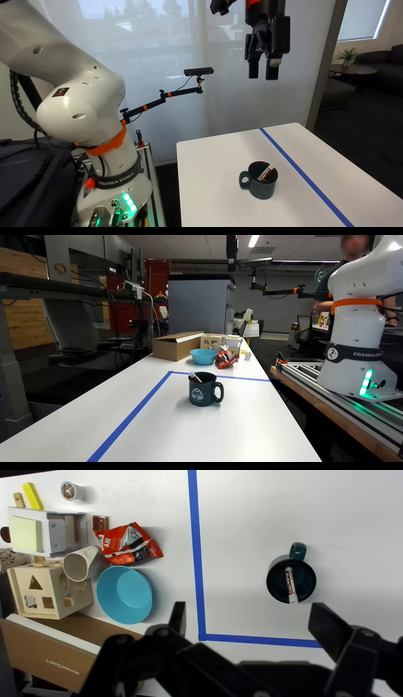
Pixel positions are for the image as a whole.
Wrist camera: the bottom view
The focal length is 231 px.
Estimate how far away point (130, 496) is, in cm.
63.8
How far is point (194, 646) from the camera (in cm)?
9.7
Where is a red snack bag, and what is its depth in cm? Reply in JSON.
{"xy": [129, 544], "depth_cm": 61.2}
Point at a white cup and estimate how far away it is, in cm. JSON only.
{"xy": [77, 564], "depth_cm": 67.2}
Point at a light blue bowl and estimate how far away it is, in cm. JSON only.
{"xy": [133, 591], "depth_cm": 72.2}
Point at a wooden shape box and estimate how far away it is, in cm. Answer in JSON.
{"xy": [47, 590], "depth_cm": 65.2}
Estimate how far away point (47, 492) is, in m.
0.700
